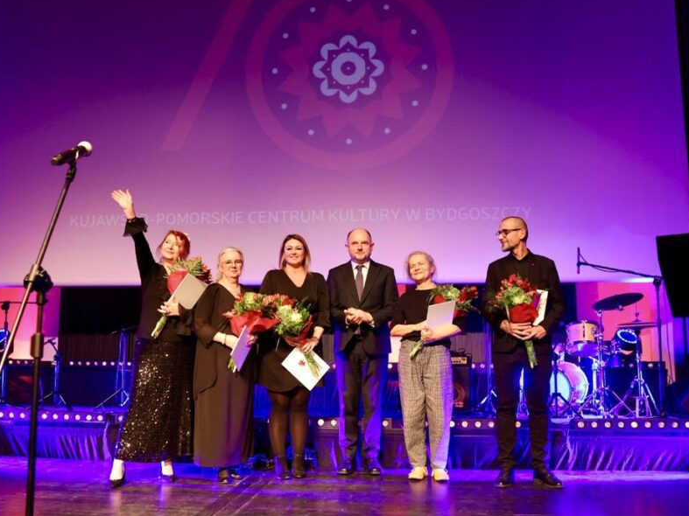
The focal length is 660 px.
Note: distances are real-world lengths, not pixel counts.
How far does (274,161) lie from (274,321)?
2.26 m

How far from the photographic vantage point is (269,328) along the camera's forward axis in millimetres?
4249

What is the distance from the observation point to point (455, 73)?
6.01 m

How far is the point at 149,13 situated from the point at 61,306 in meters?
3.27

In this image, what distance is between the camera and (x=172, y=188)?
6.11 meters

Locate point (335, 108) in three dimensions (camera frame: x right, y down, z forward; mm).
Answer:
(-82, -1387, 6081)

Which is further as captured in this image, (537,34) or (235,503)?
(537,34)

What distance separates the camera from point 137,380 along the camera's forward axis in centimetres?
434

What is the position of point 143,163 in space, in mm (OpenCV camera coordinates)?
(-1908, -892, 6184)

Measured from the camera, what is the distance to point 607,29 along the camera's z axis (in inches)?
233

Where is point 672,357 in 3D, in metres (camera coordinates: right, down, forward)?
(3.40, 1.03, 6.95)

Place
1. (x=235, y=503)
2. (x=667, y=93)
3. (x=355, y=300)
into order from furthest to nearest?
(x=667, y=93), (x=355, y=300), (x=235, y=503)

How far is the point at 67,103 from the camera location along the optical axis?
20.9 ft

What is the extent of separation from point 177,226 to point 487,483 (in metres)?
3.48

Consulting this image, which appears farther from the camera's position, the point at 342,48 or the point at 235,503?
the point at 342,48

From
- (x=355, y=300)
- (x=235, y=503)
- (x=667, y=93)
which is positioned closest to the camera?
(x=235, y=503)

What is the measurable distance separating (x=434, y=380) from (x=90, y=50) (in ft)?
15.3

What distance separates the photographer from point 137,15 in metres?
6.40

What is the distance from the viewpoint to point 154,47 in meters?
6.35

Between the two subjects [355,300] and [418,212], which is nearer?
[355,300]

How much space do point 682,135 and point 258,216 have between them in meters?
3.72

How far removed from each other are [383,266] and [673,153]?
281 centimetres

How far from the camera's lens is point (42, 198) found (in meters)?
6.25
